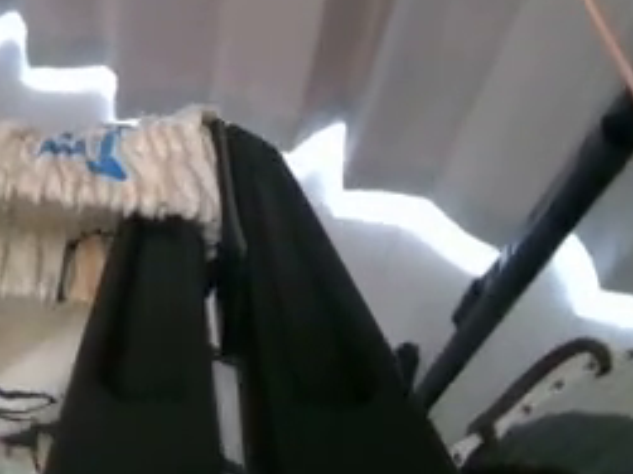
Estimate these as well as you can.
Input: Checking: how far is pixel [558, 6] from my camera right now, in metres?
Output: Close to 1.000 m.
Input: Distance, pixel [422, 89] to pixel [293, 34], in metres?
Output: My estimate is 0.192 m.
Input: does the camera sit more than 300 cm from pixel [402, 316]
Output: no
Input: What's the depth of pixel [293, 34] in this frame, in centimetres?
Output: Somewhere near 115.5 cm.
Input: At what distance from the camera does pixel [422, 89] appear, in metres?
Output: 1.156 m.
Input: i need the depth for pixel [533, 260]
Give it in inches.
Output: Roughly 25.8 in.
